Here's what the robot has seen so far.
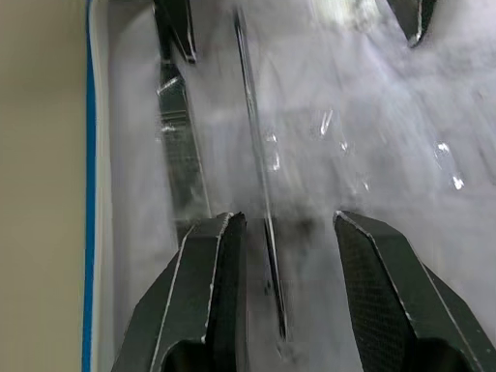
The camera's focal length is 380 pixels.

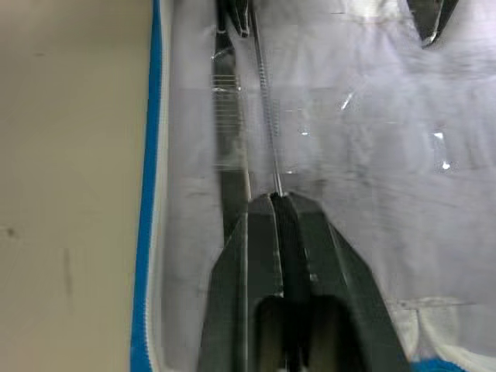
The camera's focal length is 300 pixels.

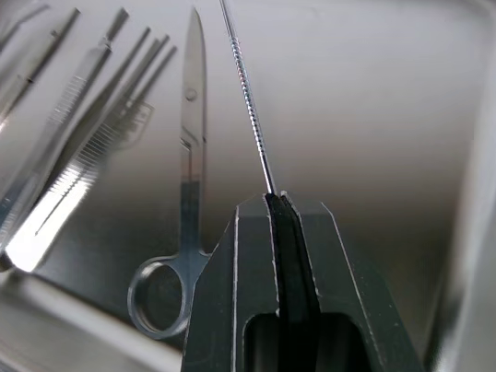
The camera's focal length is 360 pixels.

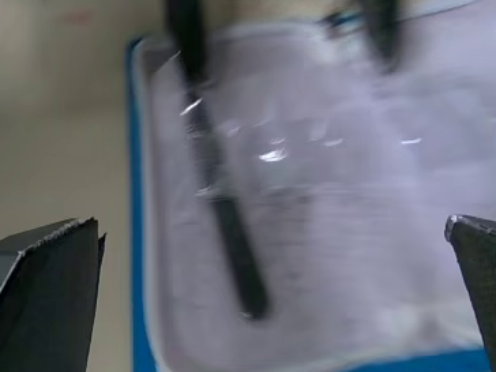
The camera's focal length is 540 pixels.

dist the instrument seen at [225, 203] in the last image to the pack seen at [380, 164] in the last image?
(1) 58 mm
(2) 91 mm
1

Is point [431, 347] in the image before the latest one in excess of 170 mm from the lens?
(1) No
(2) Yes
1

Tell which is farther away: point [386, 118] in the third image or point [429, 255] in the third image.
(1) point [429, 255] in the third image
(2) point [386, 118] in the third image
2

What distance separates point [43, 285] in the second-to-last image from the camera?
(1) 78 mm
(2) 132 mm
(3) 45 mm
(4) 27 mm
2

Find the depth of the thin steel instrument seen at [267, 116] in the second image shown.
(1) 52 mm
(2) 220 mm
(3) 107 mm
3

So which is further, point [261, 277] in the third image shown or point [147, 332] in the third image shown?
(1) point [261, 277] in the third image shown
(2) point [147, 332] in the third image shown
2

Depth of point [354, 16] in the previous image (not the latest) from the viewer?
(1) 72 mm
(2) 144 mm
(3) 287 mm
2

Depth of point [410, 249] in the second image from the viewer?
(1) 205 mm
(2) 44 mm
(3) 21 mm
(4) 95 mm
4

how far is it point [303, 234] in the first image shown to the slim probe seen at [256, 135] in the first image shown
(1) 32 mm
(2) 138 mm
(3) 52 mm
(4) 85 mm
1

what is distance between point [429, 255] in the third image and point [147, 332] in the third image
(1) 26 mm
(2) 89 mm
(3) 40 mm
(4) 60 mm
2

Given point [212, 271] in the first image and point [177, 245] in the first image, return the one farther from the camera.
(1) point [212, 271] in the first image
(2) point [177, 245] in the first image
2

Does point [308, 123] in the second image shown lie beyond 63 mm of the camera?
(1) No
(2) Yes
2

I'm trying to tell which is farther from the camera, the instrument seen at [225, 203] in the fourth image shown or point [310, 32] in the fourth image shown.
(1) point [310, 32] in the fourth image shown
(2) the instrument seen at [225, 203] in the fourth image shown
1

